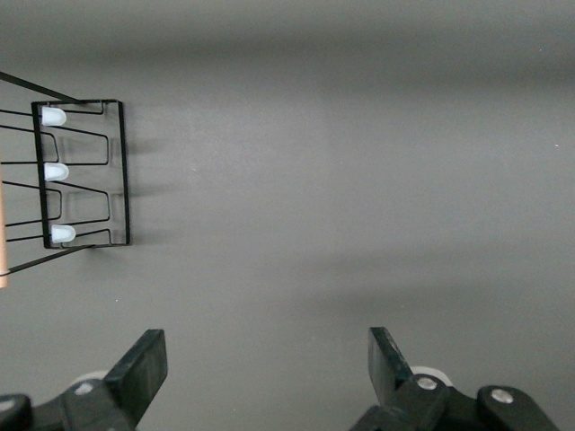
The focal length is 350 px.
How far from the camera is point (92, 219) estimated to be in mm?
552

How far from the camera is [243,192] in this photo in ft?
1.811

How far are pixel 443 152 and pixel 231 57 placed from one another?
14.30 inches

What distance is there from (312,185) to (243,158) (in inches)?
4.54

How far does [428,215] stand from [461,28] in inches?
11.60

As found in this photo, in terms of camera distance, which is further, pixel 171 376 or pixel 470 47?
pixel 171 376

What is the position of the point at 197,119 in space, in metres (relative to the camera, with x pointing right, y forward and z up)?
(-0.145, 0.540, 0.155)

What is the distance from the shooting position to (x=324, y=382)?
583 mm

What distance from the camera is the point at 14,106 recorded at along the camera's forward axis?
53.4cm

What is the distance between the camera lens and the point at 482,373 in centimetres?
58.6

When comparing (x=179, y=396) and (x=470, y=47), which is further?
(x=179, y=396)

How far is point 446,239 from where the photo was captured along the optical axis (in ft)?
1.853

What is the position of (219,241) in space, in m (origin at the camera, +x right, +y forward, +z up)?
(-0.113, 0.559, -0.035)

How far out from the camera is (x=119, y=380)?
0.114 meters

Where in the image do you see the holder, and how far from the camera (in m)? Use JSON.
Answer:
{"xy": [82, 170], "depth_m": 0.545}

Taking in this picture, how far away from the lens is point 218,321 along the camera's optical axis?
57.1 cm

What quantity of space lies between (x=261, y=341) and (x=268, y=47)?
1.539 ft
